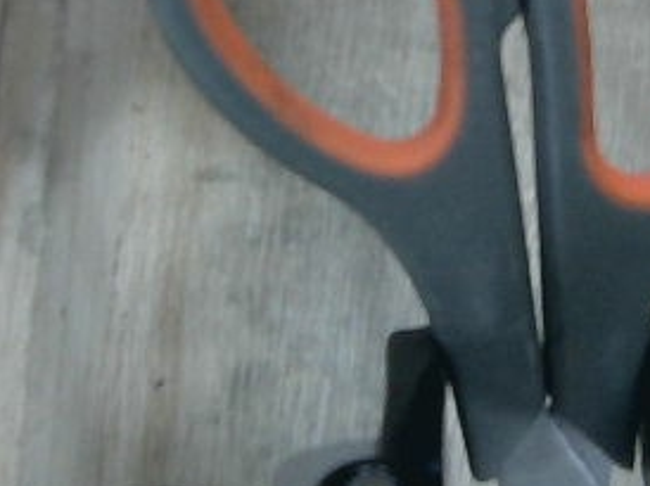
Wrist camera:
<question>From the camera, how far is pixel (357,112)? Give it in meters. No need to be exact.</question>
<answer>0.21 meters</answer>
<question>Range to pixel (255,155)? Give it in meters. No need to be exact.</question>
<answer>0.22 meters</answer>
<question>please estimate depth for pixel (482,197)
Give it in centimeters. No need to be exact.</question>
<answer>14 centimeters</answer>
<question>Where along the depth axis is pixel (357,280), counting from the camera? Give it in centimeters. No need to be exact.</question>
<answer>22 centimeters</answer>
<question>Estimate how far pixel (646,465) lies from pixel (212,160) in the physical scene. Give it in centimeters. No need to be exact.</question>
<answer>10 centimeters</answer>
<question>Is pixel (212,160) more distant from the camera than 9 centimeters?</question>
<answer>Yes</answer>
